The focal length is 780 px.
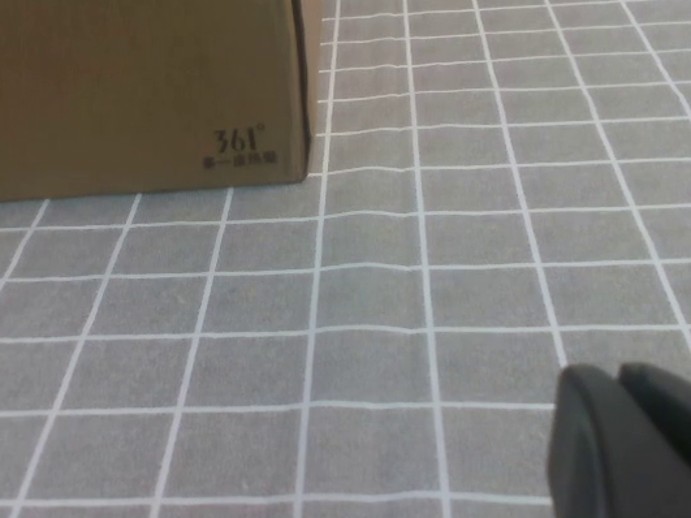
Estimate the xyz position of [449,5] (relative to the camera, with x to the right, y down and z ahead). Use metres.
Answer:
(0.074, -0.180, 0.568)

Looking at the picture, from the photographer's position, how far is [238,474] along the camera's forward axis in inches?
10.54

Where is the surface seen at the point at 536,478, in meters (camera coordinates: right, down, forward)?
(0.063, 0.072, 0.261)

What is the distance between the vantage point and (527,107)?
450 mm

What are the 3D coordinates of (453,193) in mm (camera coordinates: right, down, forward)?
(53, -32, 390)

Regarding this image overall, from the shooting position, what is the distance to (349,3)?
584 mm

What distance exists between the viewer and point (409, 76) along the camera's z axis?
489 mm

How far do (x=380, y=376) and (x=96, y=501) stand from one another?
4.37 inches

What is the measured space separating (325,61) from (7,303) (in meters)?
0.264

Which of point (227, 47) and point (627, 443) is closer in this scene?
point (627, 443)

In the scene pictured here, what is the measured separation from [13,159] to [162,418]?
6.97 inches

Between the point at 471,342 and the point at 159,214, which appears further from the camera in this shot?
the point at 159,214

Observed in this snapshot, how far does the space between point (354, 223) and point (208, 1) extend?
11.9 centimetres

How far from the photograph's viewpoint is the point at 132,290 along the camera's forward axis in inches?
13.61

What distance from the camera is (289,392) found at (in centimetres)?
29.5

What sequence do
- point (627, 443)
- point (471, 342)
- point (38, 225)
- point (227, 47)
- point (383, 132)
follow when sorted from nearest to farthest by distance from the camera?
point (627, 443) < point (471, 342) < point (227, 47) < point (38, 225) < point (383, 132)

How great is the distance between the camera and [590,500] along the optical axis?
10.0 centimetres

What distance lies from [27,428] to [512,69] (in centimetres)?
34.6

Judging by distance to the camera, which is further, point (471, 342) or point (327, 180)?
point (327, 180)

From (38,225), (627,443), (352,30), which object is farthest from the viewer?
(352,30)

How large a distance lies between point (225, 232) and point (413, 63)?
0.646 ft

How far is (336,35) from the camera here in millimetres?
543

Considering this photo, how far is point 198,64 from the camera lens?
35.7 cm
